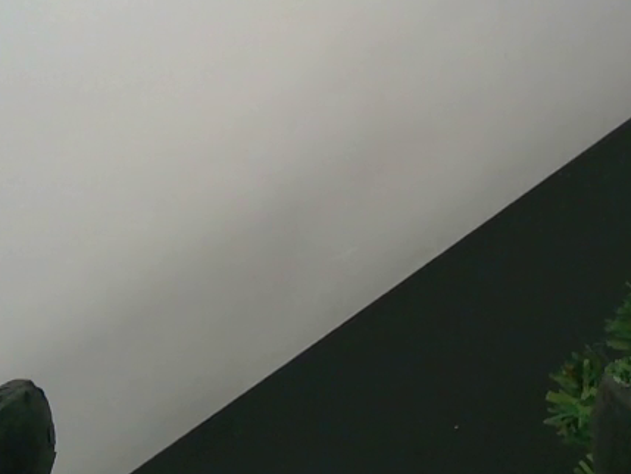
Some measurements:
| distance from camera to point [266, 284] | 58 cm. |
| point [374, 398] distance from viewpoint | 57 cm. |
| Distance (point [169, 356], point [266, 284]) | 12 cm. |
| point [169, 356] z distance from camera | 57 cm. |
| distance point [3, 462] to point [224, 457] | 53 cm. |
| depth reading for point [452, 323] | 60 cm. |
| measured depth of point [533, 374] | 53 cm. |
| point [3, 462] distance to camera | 8 cm. |
